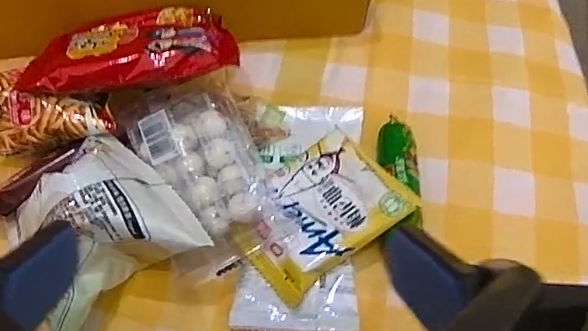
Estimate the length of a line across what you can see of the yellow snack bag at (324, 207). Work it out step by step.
True size: about 8.3 cm
Opposite edges: (252, 265), (378, 165)
Apparent size = sqrt((378 - 252)^2 + (265 - 165)^2) = 161 px
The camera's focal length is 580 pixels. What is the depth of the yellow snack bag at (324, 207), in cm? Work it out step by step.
Depth = focal length * true size / apparent size = 580 * 8.3 / 161 = 29.9 cm
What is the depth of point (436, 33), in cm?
39.5
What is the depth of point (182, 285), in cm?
29.2
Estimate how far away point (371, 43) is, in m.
0.390
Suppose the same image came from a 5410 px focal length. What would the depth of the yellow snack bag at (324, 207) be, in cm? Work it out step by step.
Depth = focal length * true size / apparent size = 5410 * 8.3 / 161 = 278.9 cm
